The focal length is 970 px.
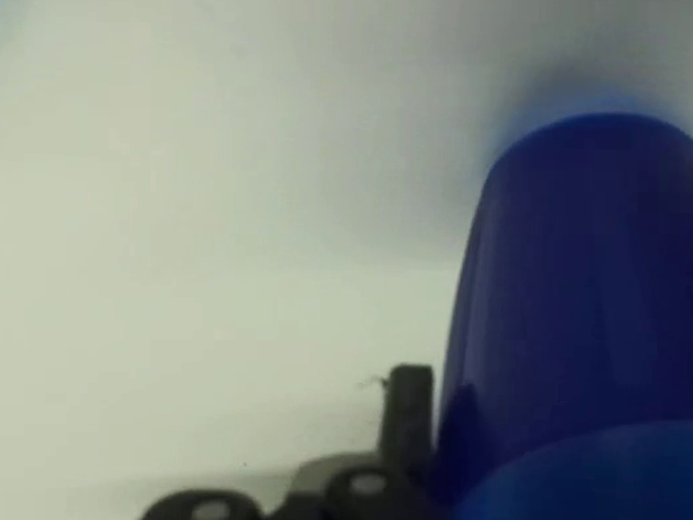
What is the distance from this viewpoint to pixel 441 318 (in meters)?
0.25

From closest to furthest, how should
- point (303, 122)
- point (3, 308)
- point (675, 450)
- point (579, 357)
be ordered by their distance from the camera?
point (579, 357)
point (675, 450)
point (303, 122)
point (3, 308)

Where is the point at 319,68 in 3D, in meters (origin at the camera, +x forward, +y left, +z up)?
(0.195, 0.005, 0.038)

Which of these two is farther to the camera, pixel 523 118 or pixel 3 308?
pixel 3 308

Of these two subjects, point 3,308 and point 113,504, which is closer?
point 3,308

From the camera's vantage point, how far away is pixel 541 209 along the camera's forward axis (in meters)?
0.17

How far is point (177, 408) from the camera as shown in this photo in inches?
11.36

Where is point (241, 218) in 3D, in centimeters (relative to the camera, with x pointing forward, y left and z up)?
(22.9, 2.4, 0.9)

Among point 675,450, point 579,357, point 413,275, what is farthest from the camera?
point 413,275

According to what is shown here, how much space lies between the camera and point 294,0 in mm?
185

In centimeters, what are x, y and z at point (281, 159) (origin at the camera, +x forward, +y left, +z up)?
(21.4, 1.4, 2.2)

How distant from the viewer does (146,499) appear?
33.0 cm

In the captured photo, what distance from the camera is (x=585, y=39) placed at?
0.18m

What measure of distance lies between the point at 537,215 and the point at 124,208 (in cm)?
10.5

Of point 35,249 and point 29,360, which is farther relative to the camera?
point 29,360

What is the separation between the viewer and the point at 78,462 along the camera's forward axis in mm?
316

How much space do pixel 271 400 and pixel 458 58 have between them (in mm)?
128

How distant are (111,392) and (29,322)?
3.3 cm

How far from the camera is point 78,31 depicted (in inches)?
7.74

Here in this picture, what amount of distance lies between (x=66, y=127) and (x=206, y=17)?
4.5 cm

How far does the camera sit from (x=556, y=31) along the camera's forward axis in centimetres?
18.2

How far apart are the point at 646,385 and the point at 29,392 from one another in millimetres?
208

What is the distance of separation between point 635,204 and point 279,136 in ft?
0.26
